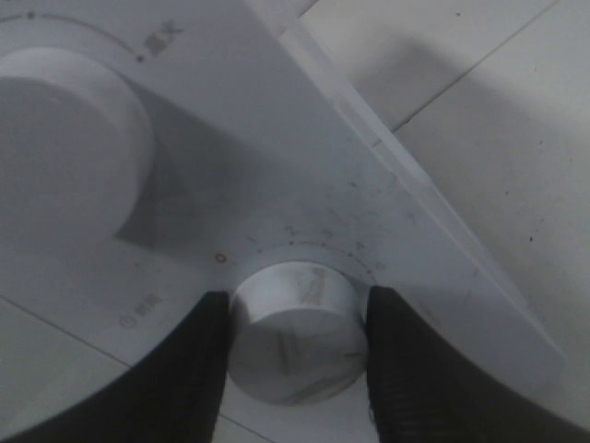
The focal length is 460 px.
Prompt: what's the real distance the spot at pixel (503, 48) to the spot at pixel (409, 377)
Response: 347 mm

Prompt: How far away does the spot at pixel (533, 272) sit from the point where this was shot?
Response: 215 mm

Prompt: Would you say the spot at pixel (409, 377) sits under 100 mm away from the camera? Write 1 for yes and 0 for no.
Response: 1

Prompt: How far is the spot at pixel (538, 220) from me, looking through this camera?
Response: 232 mm

